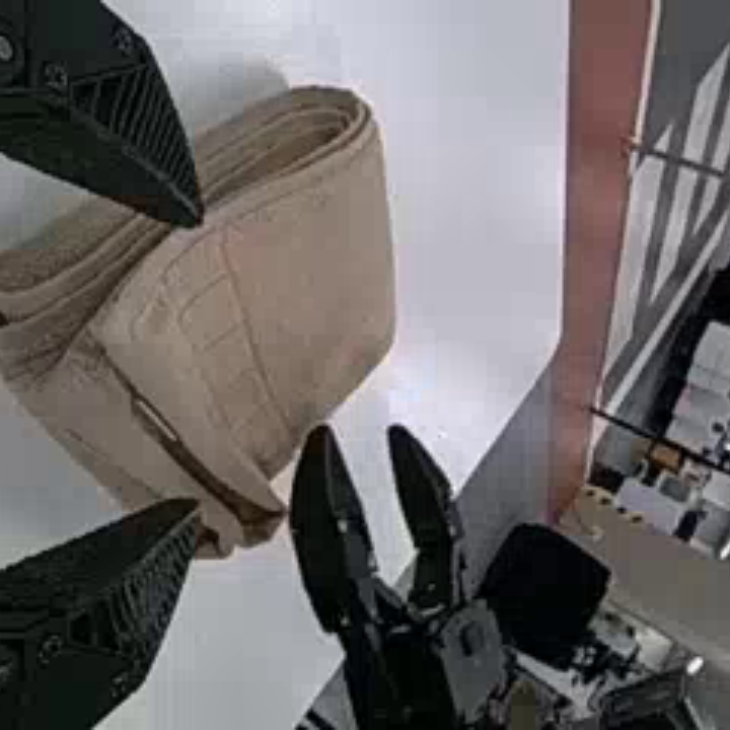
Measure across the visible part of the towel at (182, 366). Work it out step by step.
Real size ≈ 19.4 cm
Edges: (58, 439), (389, 247)
Apparent size = √((389 - 58)² + (439 - 247)²) = 383 px
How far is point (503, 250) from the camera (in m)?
0.620
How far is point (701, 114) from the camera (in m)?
4.202
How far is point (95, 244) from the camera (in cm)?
25.1
